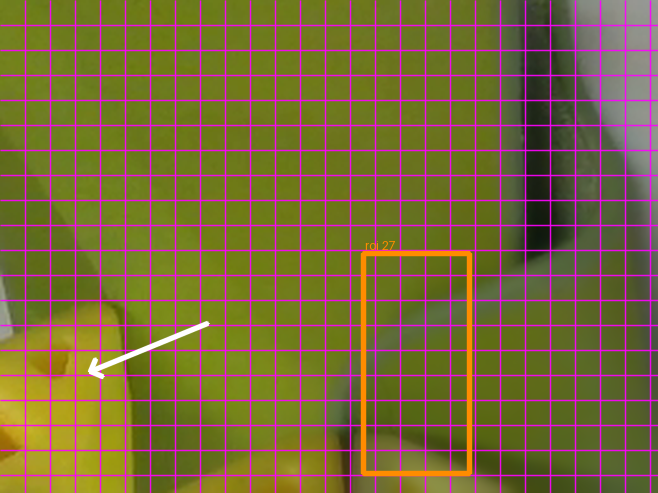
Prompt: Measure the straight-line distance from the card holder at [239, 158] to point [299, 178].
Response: 0.3 inches

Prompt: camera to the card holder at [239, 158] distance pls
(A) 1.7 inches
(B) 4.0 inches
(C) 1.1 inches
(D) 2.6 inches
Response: B

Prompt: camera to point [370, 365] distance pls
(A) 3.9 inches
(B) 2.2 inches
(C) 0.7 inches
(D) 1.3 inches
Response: A

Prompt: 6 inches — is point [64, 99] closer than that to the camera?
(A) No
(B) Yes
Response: B

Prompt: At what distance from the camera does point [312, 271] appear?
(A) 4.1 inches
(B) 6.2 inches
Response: A

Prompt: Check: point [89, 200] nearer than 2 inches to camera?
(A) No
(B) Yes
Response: A

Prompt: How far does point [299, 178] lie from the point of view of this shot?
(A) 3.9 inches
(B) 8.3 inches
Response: A

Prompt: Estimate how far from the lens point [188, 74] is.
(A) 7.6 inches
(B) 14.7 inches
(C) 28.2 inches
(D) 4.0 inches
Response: D

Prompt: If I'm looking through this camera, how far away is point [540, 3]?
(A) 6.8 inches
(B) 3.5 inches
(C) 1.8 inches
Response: B

